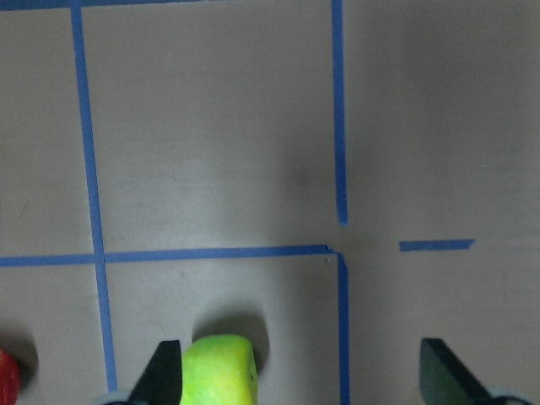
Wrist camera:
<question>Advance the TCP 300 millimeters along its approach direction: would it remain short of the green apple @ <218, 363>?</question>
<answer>no</answer>
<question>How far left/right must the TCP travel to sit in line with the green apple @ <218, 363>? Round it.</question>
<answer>left 6 centimeters</answer>
